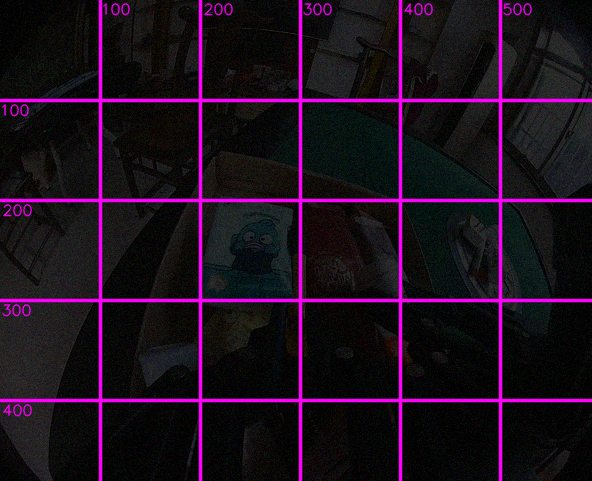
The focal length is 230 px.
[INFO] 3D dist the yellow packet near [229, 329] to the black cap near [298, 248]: 7cm
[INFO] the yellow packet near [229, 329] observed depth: 13cm
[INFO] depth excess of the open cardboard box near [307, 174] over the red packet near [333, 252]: 3cm
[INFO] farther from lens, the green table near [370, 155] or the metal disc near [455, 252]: the green table
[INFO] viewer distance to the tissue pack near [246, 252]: 13cm
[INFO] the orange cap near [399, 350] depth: 12cm
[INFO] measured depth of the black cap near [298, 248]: 14cm
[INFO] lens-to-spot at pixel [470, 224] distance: 28cm
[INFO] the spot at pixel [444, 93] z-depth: 143cm
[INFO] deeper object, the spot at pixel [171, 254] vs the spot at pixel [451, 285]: the spot at pixel [451, 285]
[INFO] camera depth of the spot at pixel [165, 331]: 13cm
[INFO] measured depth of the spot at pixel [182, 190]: 22cm
